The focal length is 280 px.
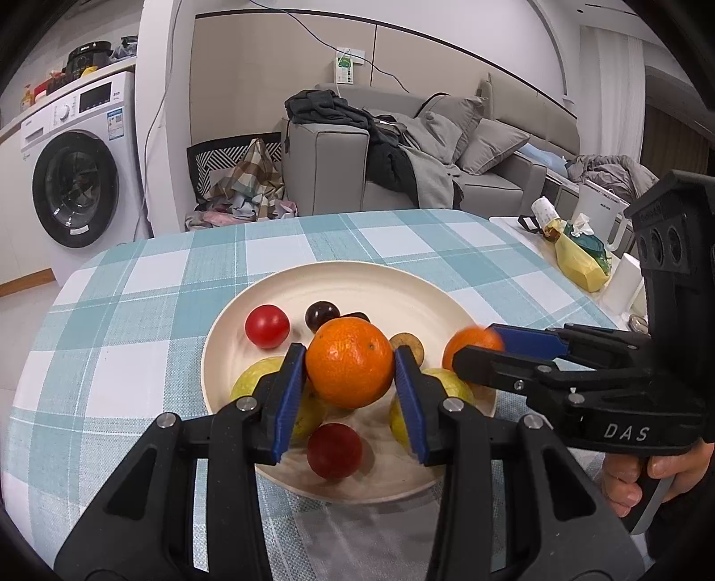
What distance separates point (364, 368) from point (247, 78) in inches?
61.33

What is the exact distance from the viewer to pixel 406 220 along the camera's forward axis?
1.336 feet

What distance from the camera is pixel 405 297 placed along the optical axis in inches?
9.25

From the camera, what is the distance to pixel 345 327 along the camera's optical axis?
11.1 cm

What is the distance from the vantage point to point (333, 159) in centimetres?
80.7

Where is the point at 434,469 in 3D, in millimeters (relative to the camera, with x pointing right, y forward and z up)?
(46, 118, -102)

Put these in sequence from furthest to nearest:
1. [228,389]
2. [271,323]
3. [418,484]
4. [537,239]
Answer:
[537,239] → [271,323] → [228,389] → [418,484]

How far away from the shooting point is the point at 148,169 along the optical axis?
2.490 feet

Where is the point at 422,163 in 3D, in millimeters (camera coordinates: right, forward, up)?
(279, 947, 442)

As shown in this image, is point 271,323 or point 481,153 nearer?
point 271,323

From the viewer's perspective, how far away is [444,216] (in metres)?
0.439

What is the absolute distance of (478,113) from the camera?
1.078 m

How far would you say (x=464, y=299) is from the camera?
26.1cm

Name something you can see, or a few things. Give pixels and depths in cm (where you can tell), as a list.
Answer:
- red tomato (334, 450): 11.0 cm
- yellow bag (579, 264): 43.9 cm
- cream plate (286, 291): 22.7 cm
- dark plum (322, 314)
- small brown fruit (409, 342)

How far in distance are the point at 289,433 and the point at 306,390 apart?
0.153 feet

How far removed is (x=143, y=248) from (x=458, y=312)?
37.8 centimetres

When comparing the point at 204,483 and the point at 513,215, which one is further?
the point at 513,215

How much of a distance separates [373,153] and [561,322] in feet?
2.645
